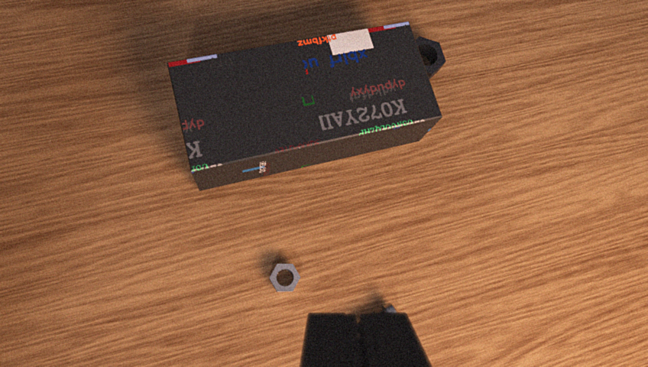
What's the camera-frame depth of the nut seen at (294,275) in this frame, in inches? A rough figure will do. 11in
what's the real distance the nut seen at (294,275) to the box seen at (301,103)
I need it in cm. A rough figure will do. 10cm
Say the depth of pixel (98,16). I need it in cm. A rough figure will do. 32cm
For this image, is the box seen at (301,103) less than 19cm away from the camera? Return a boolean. False
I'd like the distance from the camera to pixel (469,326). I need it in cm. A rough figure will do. 30cm
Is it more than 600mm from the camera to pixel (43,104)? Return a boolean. False
